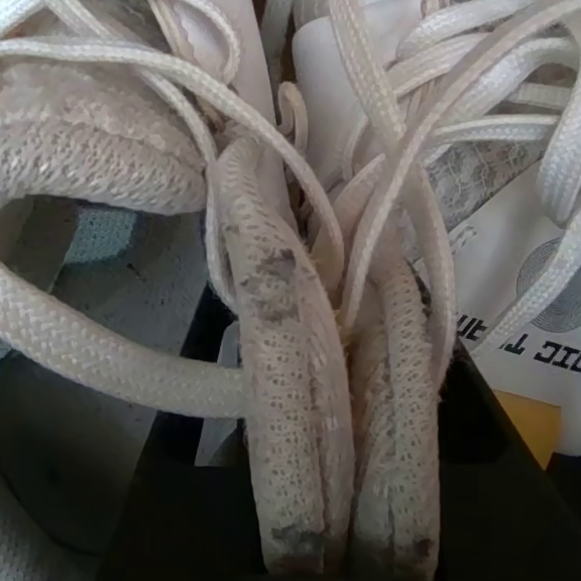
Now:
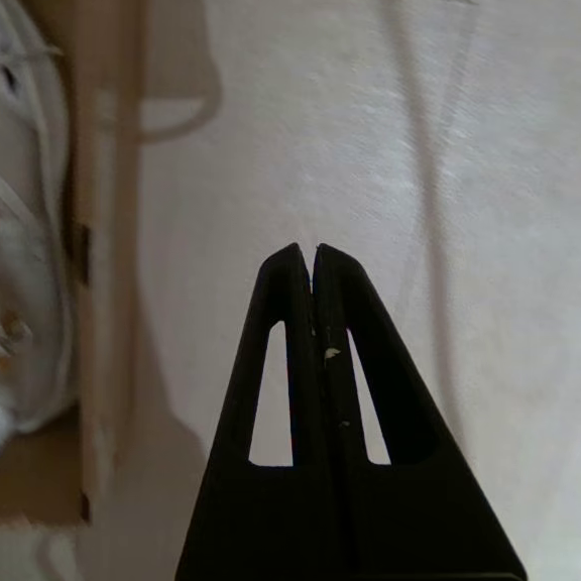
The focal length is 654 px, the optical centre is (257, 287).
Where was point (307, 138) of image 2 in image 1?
out of view
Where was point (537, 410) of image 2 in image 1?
out of view
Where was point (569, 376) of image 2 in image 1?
out of view
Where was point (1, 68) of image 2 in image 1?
out of view
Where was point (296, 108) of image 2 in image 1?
out of view
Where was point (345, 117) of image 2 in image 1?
out of view
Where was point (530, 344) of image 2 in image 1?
out of view
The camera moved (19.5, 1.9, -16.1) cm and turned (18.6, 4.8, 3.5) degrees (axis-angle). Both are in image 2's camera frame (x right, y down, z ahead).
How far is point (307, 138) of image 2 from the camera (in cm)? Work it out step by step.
In image 1: out of view, so can't triangulate
Depth by eye ≈ 38.2 cm
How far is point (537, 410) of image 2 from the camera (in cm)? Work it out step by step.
In image 1: out of view, so can't triangulate
Depth by eye ≈ 45.3 cm
